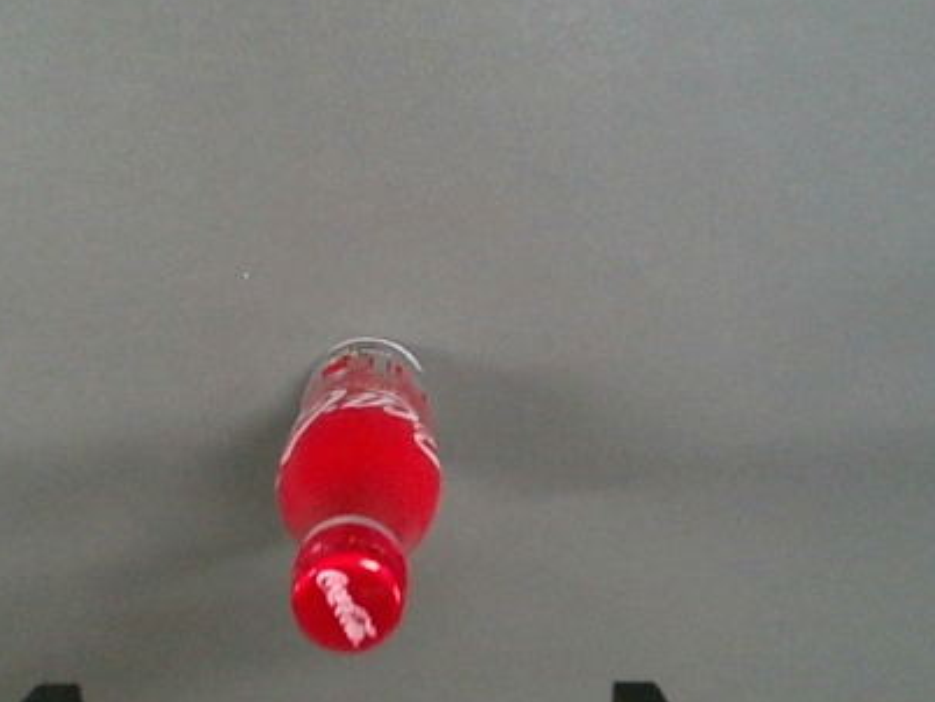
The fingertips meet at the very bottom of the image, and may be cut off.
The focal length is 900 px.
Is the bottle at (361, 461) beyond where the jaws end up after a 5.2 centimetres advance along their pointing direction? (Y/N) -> Y
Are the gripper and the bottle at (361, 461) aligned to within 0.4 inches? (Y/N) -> N
